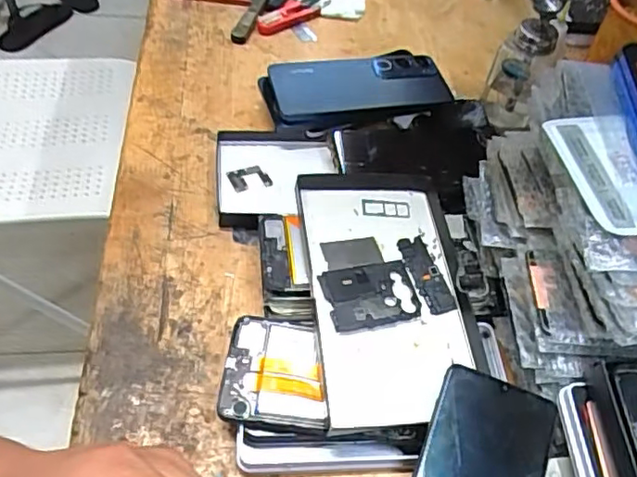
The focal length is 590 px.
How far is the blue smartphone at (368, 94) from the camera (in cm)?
55.6
